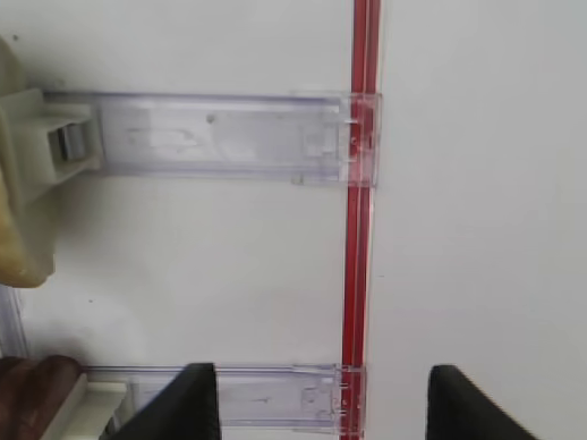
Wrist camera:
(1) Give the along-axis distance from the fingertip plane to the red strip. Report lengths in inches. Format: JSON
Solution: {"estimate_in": 5.4}
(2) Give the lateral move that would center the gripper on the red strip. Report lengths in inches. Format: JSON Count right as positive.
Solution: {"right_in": 0.7}
